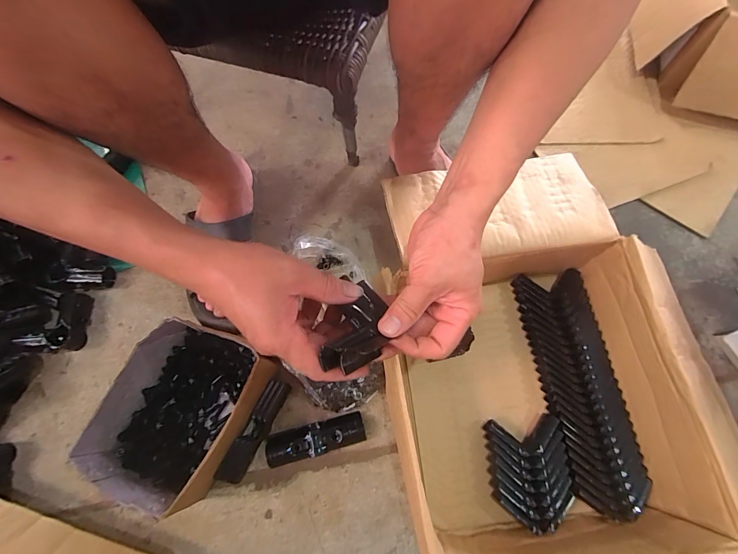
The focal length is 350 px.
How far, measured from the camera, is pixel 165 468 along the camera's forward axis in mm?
451

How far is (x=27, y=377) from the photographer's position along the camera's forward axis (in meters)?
0.507

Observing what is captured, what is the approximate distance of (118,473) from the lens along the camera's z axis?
1.380ft

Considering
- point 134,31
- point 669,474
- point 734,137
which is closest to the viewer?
point 134,31

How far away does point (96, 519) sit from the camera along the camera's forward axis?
467 millimetres

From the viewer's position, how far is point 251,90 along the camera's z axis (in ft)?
2.270

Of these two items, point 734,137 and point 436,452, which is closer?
point 436,452

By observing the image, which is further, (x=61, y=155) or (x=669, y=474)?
(x=669, y=474)

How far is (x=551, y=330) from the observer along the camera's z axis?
0.471 meters

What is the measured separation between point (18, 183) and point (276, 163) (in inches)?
16.19

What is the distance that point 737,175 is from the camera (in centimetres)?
58.0

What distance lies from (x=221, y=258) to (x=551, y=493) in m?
0.452

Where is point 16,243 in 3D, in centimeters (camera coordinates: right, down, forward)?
(-53.5, -5.1, 52.9)

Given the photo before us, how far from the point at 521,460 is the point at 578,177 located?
36.1 cm

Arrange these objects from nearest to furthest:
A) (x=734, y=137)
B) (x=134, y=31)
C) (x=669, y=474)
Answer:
(x=134, y=31)
(x=669, y=474)
(x=734, y=137)

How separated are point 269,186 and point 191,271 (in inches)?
14.78

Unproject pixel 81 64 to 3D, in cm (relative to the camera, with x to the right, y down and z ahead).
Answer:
(-19.3, -14.3, 23.5)

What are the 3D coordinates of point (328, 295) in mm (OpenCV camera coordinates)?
(-34, 16, 296)

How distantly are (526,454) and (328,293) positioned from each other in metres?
0.340

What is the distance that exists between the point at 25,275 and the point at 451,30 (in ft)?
2.179

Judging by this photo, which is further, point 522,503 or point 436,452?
point 436,452

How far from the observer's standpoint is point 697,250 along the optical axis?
546 millimetres

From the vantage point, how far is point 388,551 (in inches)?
17.23
